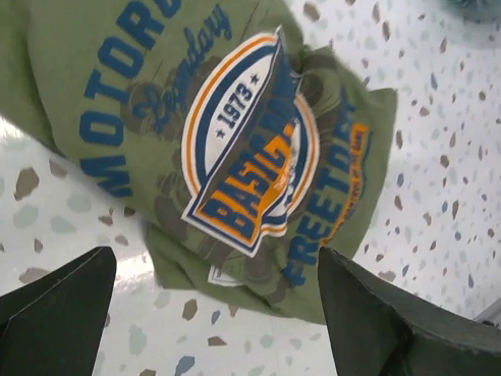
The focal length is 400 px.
Query: Gripper pointing at the green cloth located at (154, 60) with under 0.8 inches of offset from its axis? (yes/no)
Result: no
Query: What is the projected distance from the fingertips to the green cloth along the approach direction (inches)?
Result: In the gripper's forward direction, the gap from the tips to the green cloth measures 5.9 inches.
